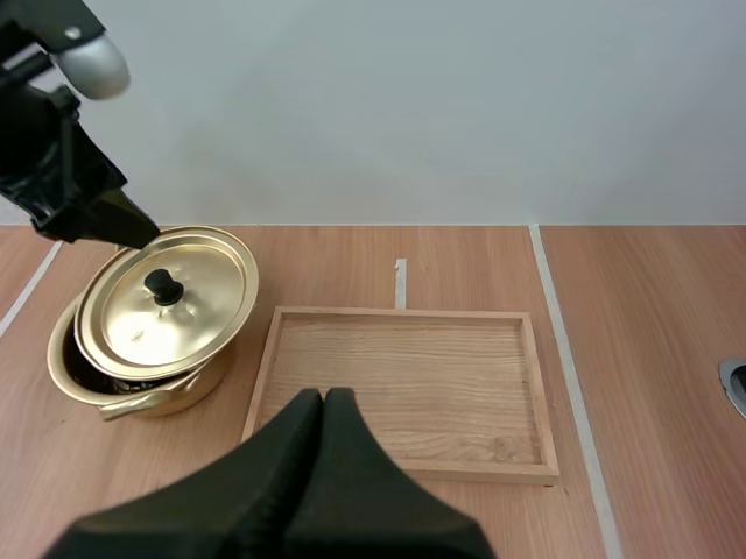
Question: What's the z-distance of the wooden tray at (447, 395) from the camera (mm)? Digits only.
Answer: 418

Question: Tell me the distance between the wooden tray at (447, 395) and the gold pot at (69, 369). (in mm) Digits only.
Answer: 334

